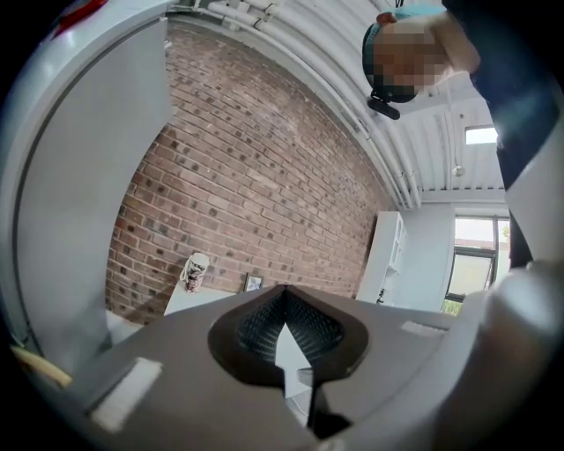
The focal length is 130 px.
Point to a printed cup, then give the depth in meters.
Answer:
(195, 272), 0.495 meters

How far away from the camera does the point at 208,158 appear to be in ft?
1.943

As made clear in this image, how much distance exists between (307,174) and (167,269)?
1.023m

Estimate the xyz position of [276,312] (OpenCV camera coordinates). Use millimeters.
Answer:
(-5, 70, 92)

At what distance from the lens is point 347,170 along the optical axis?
117.3cm

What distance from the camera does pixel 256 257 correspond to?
29.97 inches

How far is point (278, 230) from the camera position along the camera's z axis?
826 mm

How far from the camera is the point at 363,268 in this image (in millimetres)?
1450

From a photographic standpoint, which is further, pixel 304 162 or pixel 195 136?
pixel 304 162

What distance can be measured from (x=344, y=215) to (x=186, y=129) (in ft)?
4.304

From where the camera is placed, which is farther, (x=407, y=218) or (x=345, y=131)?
(x=407, y=218)

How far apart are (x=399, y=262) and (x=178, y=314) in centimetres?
236.9

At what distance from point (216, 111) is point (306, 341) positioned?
0.955 meters

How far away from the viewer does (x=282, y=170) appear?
0.814 meters

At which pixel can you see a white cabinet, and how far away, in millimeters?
(383, 256), 1250 millimeters

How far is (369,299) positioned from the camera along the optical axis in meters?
1.181

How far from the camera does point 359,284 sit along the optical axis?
1446 mm

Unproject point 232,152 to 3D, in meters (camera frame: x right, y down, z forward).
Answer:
(-0.276, -0.379, 0.651)

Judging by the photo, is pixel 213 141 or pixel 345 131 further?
pixel 345 131
